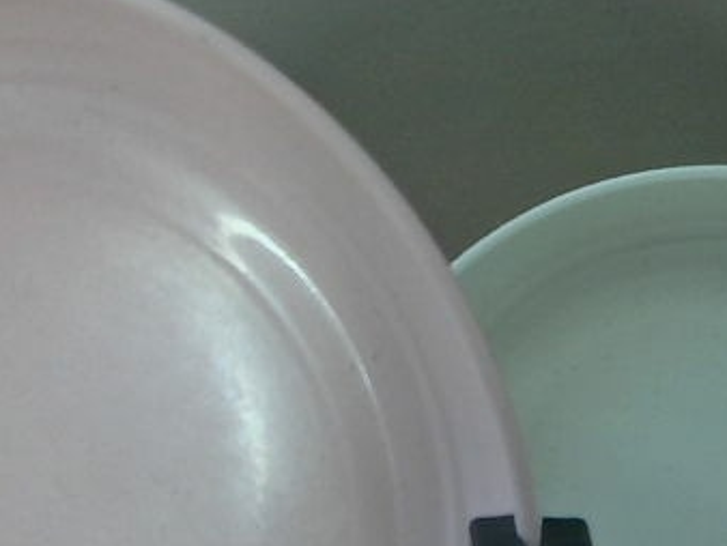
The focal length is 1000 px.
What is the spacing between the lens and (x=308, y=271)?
0.174 metres

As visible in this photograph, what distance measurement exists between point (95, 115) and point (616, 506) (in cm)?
17.4

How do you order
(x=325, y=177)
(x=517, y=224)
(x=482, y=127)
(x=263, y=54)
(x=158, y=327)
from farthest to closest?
(x=263, y=54) > (x=482, y=127) > (x=517, y=224) > (x=158, y=327) > (x=325, y=177)

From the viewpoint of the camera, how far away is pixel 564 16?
0.900 ft

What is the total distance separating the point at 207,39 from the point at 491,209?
14.0 centimetres

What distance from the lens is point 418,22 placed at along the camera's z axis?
291mm

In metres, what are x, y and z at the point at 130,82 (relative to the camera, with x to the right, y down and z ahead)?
(-0.040, -0.033, 0.173)

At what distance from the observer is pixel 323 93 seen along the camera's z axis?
0.998 feet

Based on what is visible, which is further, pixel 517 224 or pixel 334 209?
pixel 517 224

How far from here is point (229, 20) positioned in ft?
1.033

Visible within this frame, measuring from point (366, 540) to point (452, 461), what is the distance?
0.081ft

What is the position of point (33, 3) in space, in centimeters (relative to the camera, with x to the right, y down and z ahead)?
(-5.5, -4.5, 16.9)

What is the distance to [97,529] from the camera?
0.644 ft

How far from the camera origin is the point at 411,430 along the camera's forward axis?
172 mm

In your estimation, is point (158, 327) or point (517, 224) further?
point (517, 224)

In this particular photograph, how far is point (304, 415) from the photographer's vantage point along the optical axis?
182mm

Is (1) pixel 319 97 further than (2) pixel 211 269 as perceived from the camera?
Yes

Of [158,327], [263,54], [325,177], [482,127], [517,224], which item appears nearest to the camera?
[325,177]

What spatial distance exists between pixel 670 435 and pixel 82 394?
0.504 ft

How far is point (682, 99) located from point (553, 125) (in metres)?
0.036

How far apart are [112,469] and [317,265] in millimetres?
58

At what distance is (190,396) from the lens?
188mm

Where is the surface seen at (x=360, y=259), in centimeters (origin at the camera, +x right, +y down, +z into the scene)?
(0.0, -0.2, 16.8)
